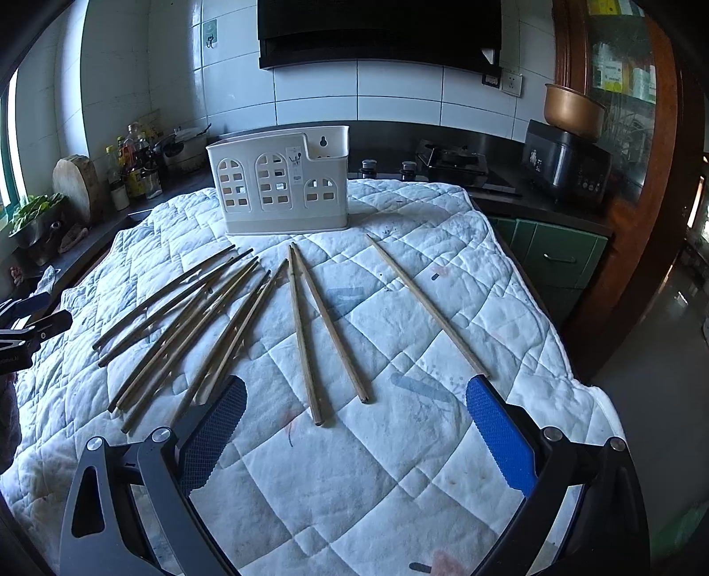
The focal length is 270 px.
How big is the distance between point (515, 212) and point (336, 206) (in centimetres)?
49.4

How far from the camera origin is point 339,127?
326 millimetres

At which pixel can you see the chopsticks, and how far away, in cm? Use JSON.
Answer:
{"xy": [230, 323], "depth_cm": 23.7}

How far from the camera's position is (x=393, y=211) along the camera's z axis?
431 mm

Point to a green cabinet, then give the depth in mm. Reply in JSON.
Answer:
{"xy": [558, 262], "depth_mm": 648}

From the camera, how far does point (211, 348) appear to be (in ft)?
0.722

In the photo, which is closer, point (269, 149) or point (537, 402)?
point (537, 402)

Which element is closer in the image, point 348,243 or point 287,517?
point 287,517

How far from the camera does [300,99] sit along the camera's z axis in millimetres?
847

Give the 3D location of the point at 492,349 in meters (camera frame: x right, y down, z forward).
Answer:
(0.123, 0.042, 0.217)

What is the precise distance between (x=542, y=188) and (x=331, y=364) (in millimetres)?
863

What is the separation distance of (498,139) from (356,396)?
116.1 centimetres

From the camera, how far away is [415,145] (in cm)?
93.1

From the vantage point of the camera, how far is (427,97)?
2.662 ft

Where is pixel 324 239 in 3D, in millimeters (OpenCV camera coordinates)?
(-39, -84, 359)

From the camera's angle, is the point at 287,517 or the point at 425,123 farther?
the point at 425,123

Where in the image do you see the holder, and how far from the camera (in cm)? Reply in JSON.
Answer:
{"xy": [278, 181], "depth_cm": 32.5}

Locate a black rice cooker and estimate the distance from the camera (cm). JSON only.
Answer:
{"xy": [565, 163], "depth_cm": 53.0}

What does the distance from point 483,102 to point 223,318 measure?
1171 mm

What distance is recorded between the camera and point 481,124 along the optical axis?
2.794 feet

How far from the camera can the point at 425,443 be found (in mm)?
161

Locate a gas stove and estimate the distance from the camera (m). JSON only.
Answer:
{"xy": [456, 161], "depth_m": 0.718}
